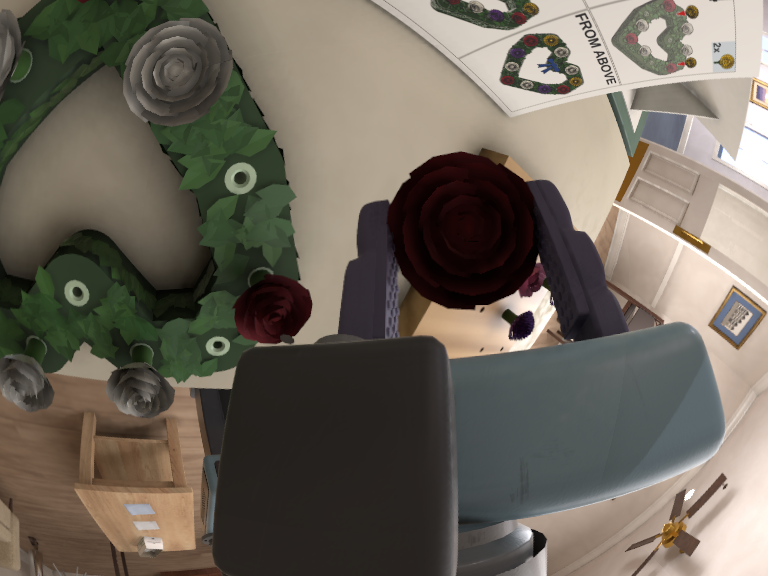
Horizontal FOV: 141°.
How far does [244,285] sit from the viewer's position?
0.706 feet

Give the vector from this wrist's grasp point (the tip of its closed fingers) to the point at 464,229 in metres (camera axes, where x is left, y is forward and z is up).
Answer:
(-0.021, -0.022, -0.010)

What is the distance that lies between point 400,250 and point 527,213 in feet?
0.147

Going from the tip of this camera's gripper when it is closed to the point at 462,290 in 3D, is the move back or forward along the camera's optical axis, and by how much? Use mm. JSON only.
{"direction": "back", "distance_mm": 20}

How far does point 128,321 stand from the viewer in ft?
0.566

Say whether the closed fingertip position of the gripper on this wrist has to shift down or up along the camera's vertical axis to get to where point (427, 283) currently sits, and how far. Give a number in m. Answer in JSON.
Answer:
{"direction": "down", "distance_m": 0.026}

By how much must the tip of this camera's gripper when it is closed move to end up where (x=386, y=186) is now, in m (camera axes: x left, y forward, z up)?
(0.002, 0.170, 0.068)

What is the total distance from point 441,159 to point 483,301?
0.164 ft

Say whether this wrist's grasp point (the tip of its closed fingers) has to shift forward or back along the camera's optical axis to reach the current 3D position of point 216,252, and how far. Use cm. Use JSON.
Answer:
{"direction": "forward", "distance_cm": 7.4}

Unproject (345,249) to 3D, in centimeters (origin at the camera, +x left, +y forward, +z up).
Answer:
(3.7, 30.0, 3.7)

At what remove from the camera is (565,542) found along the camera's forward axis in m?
2.921

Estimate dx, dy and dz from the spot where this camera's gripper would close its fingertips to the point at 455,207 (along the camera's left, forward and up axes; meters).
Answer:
(-0.019, -0.020, -0.002)

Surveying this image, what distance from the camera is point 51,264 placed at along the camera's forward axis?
0.398 ft

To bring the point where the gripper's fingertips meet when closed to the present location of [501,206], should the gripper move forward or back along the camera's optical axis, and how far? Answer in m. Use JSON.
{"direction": "back", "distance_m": 0.024}

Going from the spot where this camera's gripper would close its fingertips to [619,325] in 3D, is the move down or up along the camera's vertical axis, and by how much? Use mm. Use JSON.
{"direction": "down", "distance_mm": 37}

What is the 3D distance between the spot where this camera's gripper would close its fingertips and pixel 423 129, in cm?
20.0

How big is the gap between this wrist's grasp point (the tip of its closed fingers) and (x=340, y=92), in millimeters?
167

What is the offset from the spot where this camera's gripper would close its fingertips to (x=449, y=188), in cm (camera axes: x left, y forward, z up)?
(-1.6, -2.3, 0.3)

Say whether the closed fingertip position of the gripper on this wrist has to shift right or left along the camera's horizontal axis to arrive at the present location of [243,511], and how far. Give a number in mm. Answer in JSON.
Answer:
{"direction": "left", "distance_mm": 22}

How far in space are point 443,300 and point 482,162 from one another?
1.94 inches
